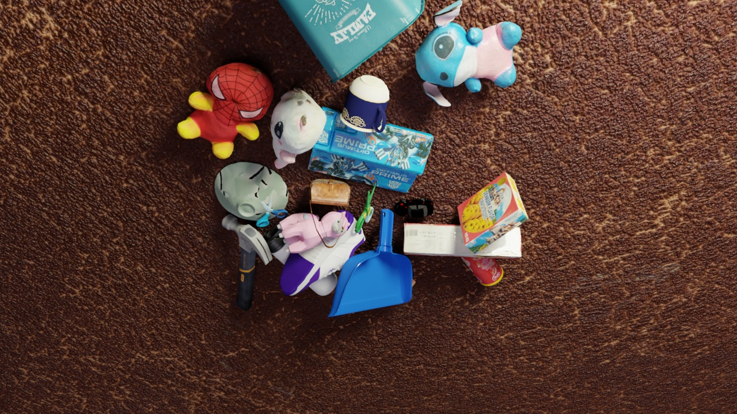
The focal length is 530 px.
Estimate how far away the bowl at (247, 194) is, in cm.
120.8
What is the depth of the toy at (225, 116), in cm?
104.5
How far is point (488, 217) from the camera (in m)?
1.154
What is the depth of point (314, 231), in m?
1.171
